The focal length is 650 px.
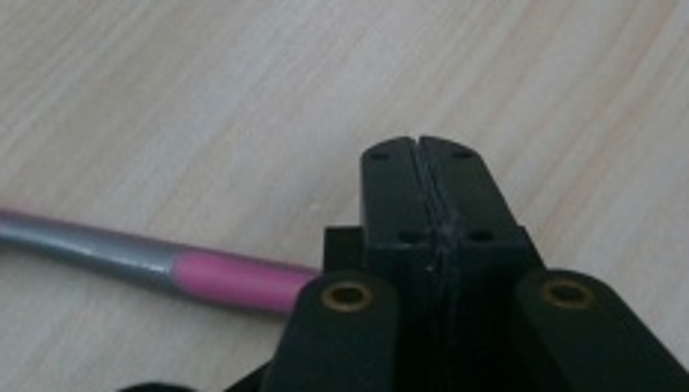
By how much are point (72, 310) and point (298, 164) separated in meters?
0.05

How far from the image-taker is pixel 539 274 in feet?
0.25

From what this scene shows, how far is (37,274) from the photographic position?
0.12 meters

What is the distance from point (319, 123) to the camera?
125 mm

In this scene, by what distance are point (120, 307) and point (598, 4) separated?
11.2 cm

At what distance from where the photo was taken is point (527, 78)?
5.04 inches

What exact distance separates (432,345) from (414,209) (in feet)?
0.06

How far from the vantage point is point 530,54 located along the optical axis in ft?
0.42

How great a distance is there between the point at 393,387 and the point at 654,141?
9.0cm

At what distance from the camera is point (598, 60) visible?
0.424 feet

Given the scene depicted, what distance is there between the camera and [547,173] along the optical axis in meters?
0.12

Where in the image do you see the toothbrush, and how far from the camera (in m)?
[34,239], 0.115 m

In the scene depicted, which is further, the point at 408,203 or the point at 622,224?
the point at 622,224

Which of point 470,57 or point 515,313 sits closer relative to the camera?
point 515,313

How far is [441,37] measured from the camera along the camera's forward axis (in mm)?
130

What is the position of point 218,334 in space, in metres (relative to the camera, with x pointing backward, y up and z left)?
(-0.116, -0.024, 0.022)

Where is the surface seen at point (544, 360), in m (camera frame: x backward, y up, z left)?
(-0.064, -0.016, -0.020)
